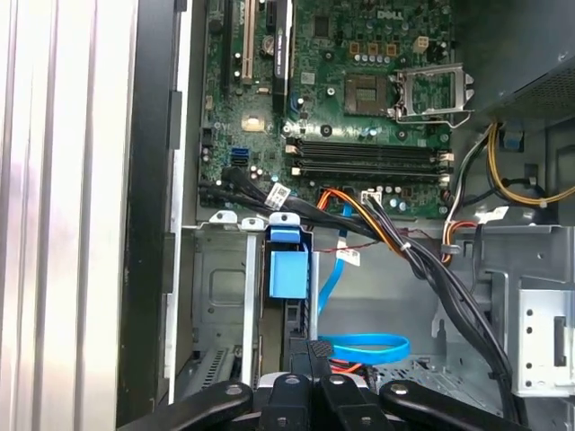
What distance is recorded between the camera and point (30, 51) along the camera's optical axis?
1.171 ft

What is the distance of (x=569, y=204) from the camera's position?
0.332 meters

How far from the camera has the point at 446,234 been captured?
1.096 ft

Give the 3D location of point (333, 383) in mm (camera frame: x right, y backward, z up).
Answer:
(16, -114, -53)

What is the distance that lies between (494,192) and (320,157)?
0.181m

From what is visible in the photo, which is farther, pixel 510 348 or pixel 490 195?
pixel 490 195

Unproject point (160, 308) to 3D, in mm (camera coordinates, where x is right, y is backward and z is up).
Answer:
(-64, -182, -46)

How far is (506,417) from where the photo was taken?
22.5cm

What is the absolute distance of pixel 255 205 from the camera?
28.5 cm

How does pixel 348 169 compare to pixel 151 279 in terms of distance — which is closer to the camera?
pixel 151 279

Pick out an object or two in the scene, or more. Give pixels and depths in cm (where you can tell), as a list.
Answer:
- blue flat cable (359, 345)
- motherboard (359, 107): 34.8 cm

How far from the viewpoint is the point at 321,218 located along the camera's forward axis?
0.282 m

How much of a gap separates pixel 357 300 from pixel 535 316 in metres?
0.177

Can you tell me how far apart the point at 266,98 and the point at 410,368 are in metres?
0.298

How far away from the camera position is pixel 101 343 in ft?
1.144

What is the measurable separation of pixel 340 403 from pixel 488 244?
0.775 ft

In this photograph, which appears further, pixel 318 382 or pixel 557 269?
pixel 557 269

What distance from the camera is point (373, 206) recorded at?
0.308 meters
